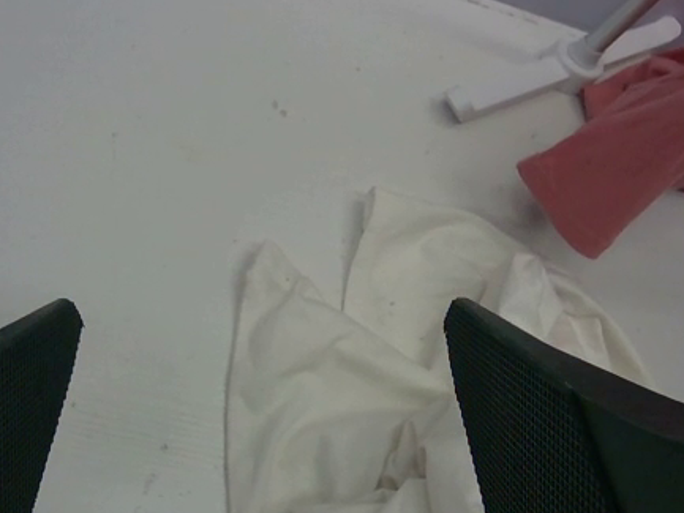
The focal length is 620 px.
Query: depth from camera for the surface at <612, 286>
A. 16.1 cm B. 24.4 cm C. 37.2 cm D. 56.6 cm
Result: D.
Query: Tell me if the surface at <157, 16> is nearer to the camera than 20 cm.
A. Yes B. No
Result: B.
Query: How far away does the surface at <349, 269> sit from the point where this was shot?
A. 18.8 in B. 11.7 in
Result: A.
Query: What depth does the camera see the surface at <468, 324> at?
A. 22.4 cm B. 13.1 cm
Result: B.
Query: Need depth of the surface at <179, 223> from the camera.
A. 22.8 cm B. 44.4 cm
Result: B.
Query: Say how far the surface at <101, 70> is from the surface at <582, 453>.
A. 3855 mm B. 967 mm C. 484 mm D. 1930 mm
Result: C.
